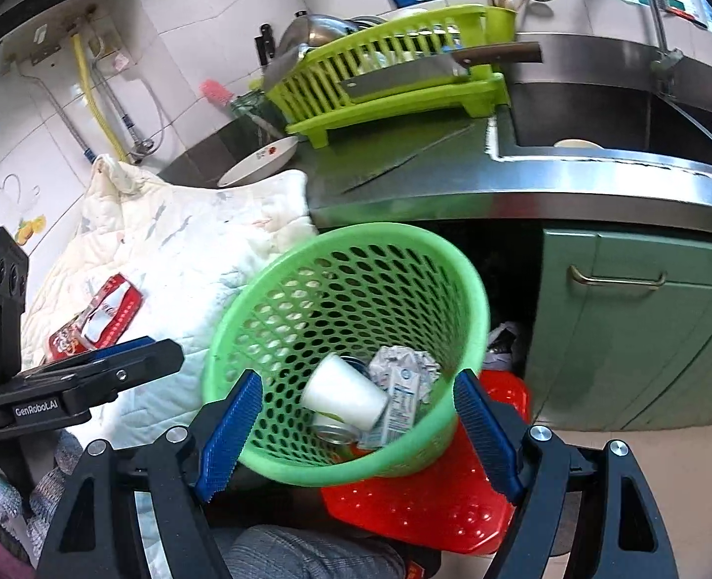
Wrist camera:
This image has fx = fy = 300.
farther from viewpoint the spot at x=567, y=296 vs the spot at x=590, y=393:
the spot at x=590, y=393
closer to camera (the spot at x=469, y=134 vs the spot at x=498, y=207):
the spot at x=498, y=207
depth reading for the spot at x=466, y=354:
7.3 inches
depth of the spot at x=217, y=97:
23.6 inches
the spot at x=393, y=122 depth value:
18.8 inches
